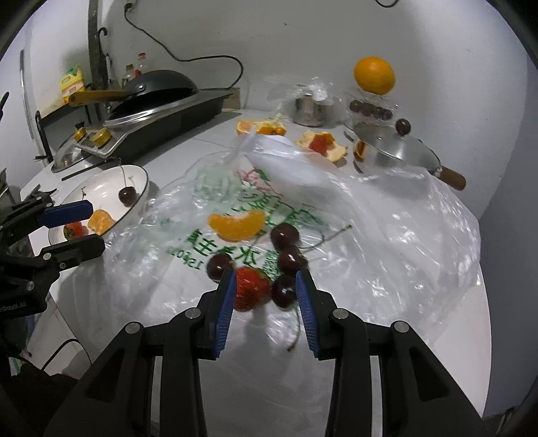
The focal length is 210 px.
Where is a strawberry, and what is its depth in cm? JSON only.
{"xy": [253, 282], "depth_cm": 15.3}
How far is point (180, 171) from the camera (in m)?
0.322
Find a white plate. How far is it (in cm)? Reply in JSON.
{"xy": [101, 188], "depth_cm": 27.1}
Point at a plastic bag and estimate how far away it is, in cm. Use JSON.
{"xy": [406, 260], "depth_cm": 13.4}
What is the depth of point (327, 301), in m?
0.089
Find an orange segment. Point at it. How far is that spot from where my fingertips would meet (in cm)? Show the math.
Where the fingertips would meet: at (268, 276), depth ≈ 12.9 cm
Orange segment: at (241, 226), depth ≈ 20.7 cm
Ahead = object depth - fingertip depth = 20.7 - 12.9 = 7.8 cm
Right of the fingertips ≈ -2.6 cm
Down from the fingertips ≈ -3.0 cm
Total distance = sqrt(ahead^2 + right^2 + down^2) = sqrt(7.8^2 + (-2.6)^2 + (-3.0)^2) = 8.8 cm
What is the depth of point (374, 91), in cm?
33.5
